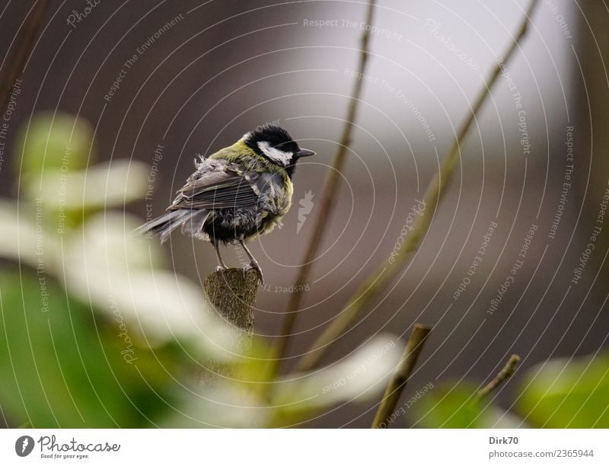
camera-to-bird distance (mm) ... 526
